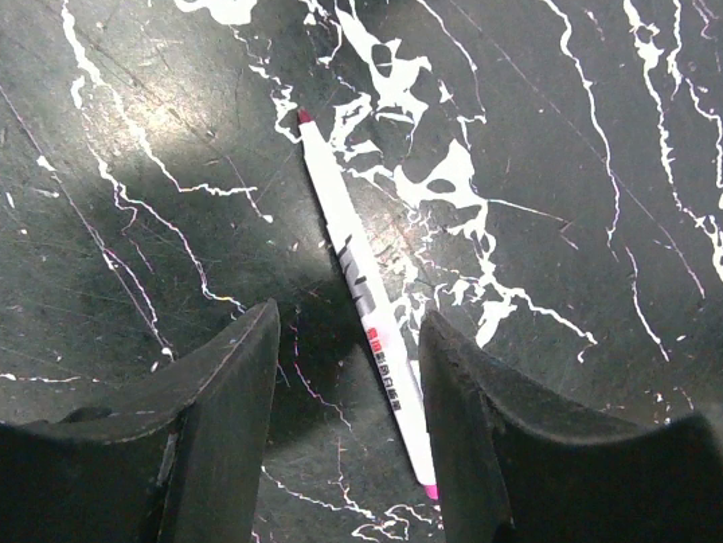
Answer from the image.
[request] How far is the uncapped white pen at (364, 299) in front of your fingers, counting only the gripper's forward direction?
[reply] Approx. 1.0 cm.
